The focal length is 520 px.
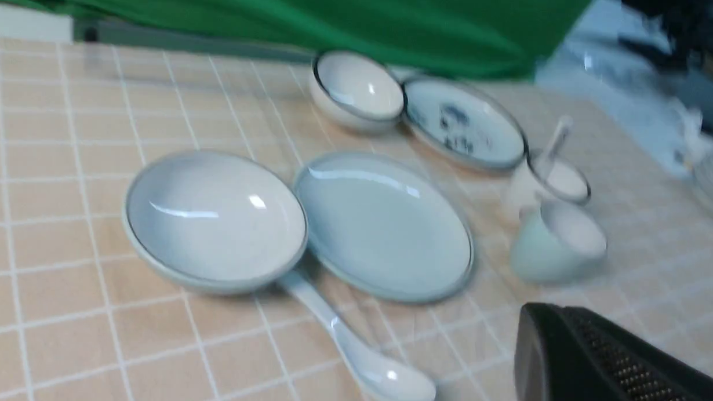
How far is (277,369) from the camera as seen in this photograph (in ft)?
1.16

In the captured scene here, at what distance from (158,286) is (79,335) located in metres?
0.06

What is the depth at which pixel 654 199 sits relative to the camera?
750 mm

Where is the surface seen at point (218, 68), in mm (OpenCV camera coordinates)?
(-145, -140, 556)

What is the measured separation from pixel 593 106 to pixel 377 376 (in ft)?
2.40

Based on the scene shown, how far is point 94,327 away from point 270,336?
0.364 feet

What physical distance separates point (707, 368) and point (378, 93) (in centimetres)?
44.6

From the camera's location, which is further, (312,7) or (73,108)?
(312,7)

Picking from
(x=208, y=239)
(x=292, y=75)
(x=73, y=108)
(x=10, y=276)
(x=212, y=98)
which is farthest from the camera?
(x=292, y=75)

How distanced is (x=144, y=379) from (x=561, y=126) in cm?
46.2

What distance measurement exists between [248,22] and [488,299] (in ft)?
1.34

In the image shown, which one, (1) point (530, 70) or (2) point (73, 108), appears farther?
(1) point (530, 70)

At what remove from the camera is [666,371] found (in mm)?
91

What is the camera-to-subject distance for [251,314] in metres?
0.37

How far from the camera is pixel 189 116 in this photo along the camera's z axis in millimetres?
488

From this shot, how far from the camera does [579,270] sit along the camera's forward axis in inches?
19.03

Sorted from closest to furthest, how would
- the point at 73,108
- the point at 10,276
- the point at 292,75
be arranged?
the point at 10,276 < the point at 73,108 < the point at 292,75

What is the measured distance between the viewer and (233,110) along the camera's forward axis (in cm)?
51.8

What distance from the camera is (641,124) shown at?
0.95 meters

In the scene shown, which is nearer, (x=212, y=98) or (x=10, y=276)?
(x=10, y=276)

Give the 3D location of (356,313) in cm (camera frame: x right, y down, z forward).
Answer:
(0.0, 8.8, 40.9)

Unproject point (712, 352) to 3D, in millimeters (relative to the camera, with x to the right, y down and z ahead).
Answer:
(377, 161, 550)

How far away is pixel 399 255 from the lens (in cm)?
46.3
